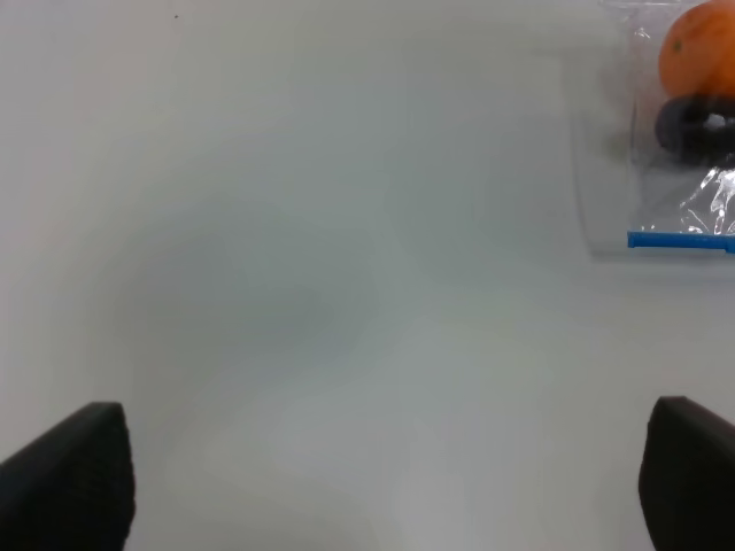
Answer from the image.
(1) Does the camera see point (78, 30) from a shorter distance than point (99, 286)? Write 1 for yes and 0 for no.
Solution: 0
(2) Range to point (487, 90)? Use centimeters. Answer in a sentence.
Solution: From the look of it, point (487, 90) is 55.2 cm from the camera.
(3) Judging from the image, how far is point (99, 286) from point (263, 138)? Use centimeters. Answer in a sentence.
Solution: Taking depth into account, point (99, 286) and point (263, 138) are 16.2 cm apart.
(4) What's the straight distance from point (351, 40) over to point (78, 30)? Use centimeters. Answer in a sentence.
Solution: Measured in 3D, the distance from point (351, 40) to point (78, 30) is 21.8 cm.
